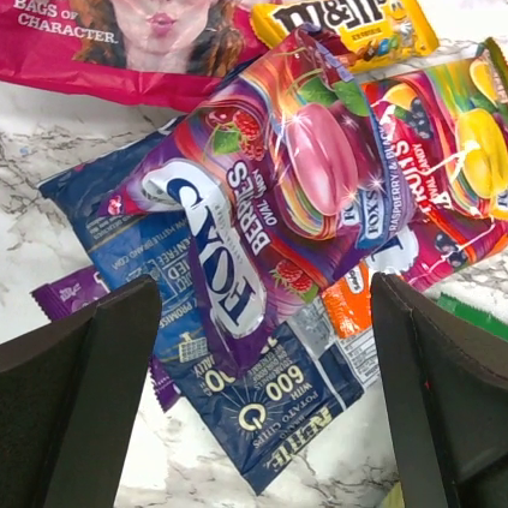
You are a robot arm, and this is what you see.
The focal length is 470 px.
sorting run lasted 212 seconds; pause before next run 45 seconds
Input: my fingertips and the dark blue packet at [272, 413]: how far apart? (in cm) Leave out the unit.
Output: 13.4
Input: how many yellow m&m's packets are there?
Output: just one
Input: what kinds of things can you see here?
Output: candy bags, a potato chip bag, a yellow m&m's packet and other wrappers
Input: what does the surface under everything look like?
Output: white marble with grey veins
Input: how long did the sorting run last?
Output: the sorting run lasted 212 seconds.
